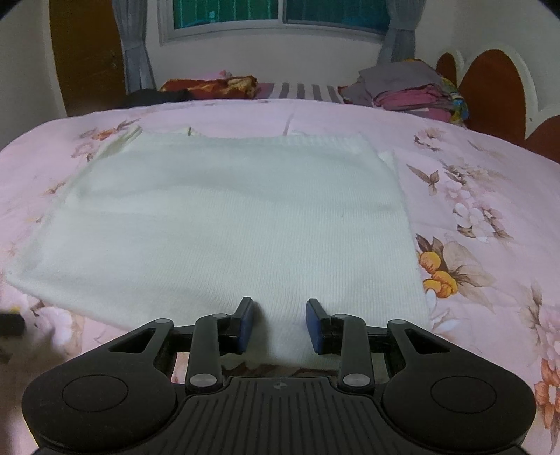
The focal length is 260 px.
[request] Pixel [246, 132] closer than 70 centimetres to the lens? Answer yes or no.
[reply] Yes.
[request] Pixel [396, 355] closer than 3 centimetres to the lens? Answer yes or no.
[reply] No.
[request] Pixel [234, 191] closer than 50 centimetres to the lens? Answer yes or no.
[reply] Yes.
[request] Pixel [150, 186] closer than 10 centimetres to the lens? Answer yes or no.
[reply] No.
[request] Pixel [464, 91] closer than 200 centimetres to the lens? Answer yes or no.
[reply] Yes.
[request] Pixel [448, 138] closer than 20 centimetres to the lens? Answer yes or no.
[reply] No.
